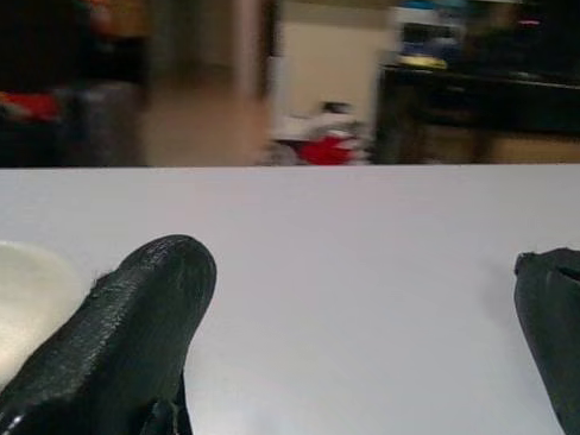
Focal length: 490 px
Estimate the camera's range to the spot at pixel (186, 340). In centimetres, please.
~9.1 cm
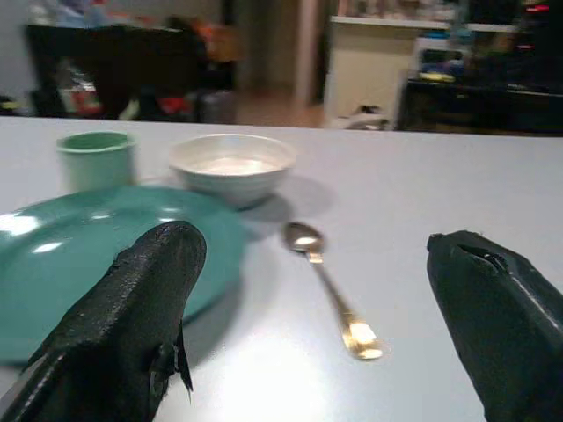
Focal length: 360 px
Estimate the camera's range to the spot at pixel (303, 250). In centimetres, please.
~35.4 cm
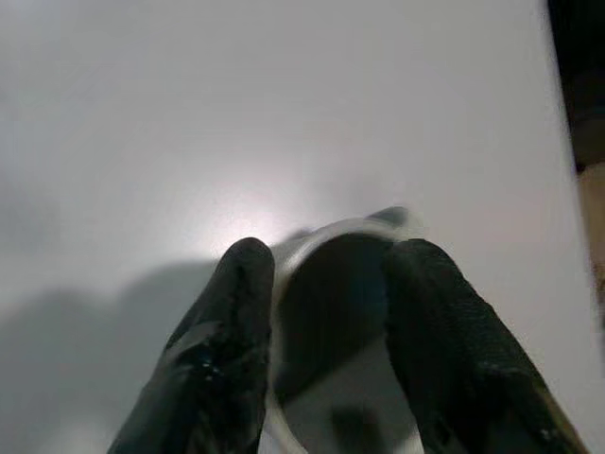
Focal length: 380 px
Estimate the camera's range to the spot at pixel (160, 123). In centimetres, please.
~17.1 cm
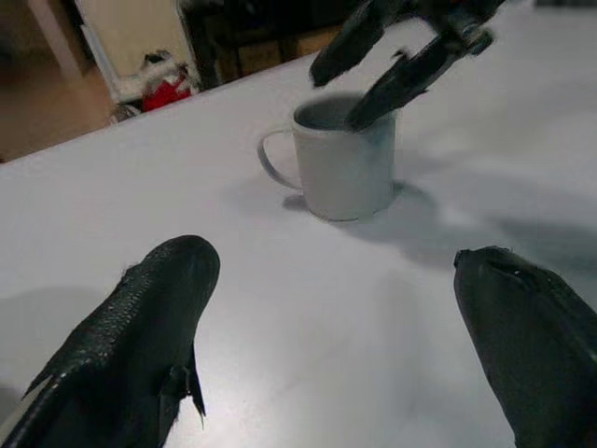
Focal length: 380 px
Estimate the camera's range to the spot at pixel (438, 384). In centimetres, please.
~19.4 cm
